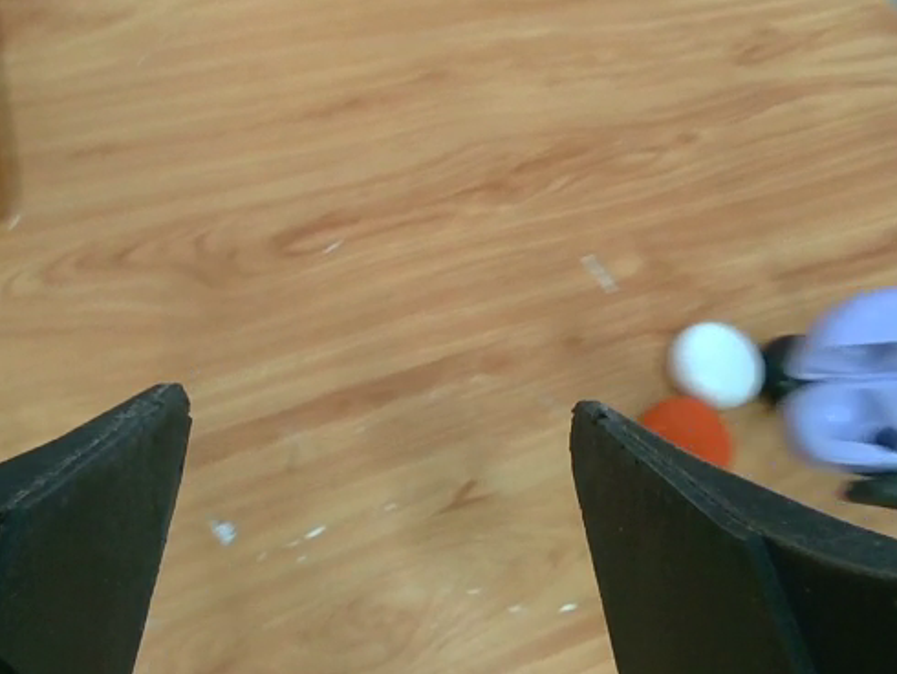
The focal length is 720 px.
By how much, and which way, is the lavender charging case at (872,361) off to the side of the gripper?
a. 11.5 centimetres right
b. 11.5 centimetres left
a
